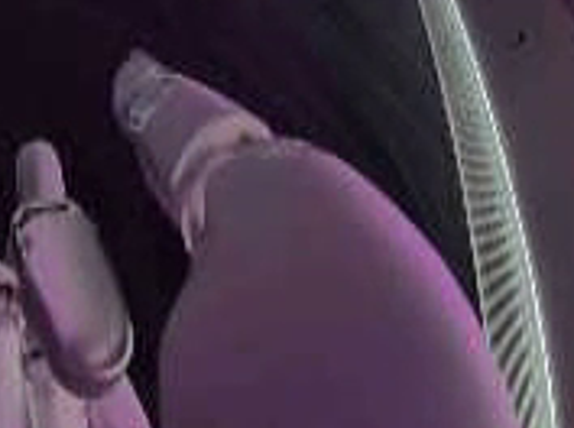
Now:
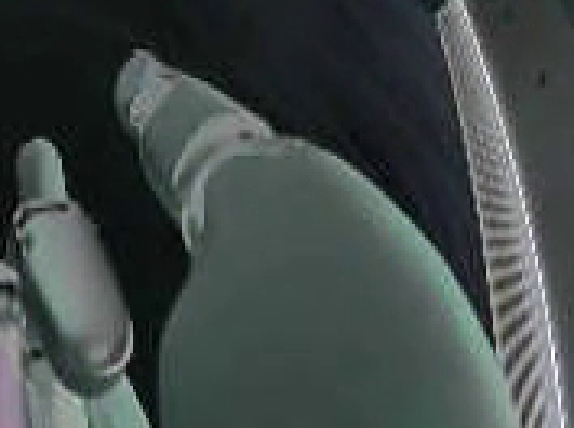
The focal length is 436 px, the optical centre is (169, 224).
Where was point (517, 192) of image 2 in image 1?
[497, 151]
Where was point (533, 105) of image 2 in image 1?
[512, 64]
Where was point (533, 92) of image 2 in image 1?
[512, 51]
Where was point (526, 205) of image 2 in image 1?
[507, 164]
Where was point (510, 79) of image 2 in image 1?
[489, 39]
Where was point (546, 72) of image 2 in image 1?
[525, 31]
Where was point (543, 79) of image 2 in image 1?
[522, 38]
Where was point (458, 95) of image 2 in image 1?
[437, 56]
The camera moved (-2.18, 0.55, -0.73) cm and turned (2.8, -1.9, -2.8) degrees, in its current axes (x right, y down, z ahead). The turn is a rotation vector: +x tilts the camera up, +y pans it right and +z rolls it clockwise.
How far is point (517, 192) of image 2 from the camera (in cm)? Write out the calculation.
In image 1: (497, 151)
Lens distortion: too large to triangulate
Depth: about 133.2 cm
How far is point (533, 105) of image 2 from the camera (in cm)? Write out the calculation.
In image 1: (512, 64)
Lens distortion: too large to triangulate
Depth: about 141.8 cm
